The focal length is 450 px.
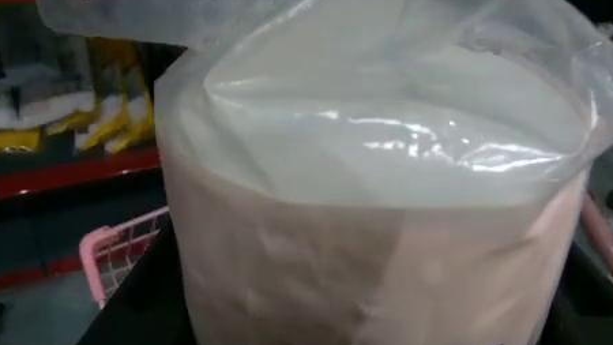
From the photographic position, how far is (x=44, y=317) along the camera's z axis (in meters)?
1.08

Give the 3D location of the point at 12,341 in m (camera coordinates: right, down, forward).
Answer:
(-0.688, 0.396, 1.043)

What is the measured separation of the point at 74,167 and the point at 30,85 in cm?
14.4

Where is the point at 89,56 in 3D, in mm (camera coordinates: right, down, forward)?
(-364, -193, 768)

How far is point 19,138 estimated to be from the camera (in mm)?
747

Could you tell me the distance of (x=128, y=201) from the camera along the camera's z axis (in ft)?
3.80

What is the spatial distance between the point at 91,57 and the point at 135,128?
13.9 cm

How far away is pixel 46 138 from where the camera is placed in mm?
765

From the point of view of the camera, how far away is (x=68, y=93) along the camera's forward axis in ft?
2.41

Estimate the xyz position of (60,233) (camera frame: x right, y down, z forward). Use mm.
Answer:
(-599, 150, 1096)

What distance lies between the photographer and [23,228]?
3.534 feet

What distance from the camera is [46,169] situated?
2.497ft

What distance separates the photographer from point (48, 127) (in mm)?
760

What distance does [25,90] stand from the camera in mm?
732
